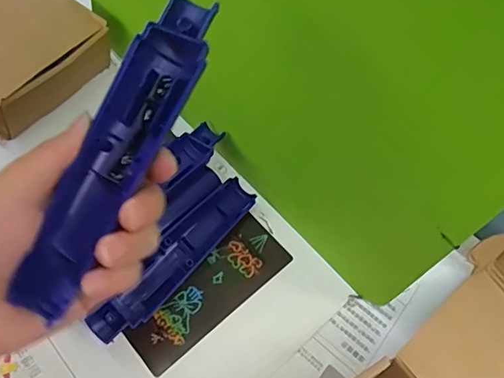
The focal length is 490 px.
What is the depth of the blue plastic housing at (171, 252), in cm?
40.2
